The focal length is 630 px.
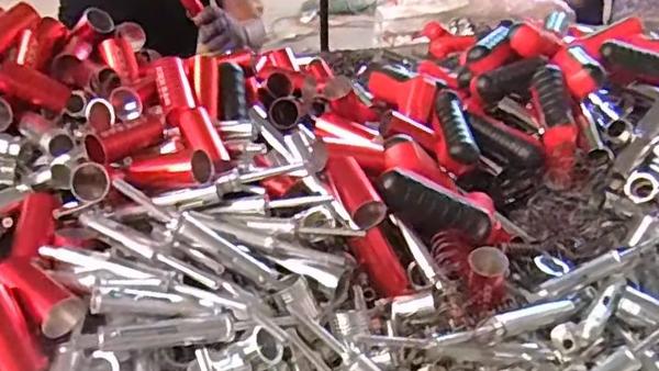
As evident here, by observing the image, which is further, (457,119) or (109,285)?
(457,119)

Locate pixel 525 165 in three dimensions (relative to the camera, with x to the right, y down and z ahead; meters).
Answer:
(0.211, -0.022, 0.677)

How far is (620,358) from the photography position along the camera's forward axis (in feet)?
1.552

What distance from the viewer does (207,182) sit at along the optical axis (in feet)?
1.664

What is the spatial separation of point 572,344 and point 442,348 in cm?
10.2

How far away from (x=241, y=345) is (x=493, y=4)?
46.09 inches

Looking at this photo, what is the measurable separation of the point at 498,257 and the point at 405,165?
11.6 centimetres

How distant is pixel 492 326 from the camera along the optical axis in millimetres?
478

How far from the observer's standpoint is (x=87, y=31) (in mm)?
643

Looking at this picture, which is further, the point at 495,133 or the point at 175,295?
the point at 495,133

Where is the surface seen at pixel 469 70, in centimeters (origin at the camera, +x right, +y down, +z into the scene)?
(17.7, -14.5, 79.4)

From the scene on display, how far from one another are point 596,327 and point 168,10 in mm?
1096

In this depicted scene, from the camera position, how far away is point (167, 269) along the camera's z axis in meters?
0.459

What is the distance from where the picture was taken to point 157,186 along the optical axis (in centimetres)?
52.5

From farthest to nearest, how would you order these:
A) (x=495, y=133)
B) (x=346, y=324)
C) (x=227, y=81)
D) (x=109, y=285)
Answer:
(x=495, y=133) > (x=227, y=81) > (x=346, y=324) > (x=109, y=285)

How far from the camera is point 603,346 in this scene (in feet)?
1.675

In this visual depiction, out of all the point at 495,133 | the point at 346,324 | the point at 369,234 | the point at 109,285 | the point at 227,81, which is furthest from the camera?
the point at 495,133

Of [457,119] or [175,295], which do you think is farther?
[457,119]

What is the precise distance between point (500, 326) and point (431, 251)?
0.300 feet

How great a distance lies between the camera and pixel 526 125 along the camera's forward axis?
0.735m

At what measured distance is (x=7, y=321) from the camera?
15.62 inches

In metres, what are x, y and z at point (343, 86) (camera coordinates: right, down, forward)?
(0.014, -0.098, 0.623)

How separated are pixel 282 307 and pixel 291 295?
0.011 metres
